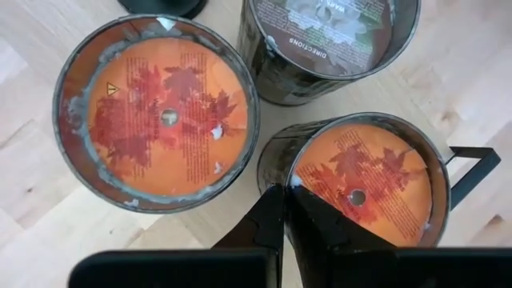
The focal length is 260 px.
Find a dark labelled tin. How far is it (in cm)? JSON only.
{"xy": [157, 106], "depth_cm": 11.3}
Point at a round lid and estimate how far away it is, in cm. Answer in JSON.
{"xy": [330, 33], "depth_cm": 11.4}
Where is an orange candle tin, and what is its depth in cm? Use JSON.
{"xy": [360, 157], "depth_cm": 12.3}
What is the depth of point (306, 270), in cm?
8.0
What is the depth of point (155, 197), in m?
0.107
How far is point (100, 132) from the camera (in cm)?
10.7
